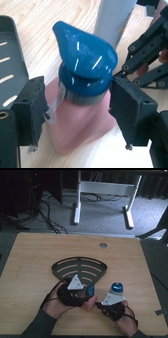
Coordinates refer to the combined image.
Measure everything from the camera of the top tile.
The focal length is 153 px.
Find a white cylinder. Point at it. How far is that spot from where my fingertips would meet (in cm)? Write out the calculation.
Where the fingertips would meet: pixel (77, 94), depth ≈ 11.4 cm
White cylinder: pixel (114, 17), depth ≈ 16.0 cm
Forward = object depth - fingertip depth = 16.0 - 11.4 = 4.6 cm
Right of the fingertips ≈ 4.3 cm
Down from the fingertips ≈ -7.8 cm
Distance = √(forward² + right² + down²) = √(4.6² + 4.3² + (-7.8)²) = 10.0 cm
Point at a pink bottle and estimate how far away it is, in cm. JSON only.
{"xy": [80, 122], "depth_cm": 13.9}
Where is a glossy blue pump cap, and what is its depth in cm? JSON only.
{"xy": [84, 70], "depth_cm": 10.4}
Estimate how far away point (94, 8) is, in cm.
36.5
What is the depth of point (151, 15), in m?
0.36
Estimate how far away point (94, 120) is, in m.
0.14
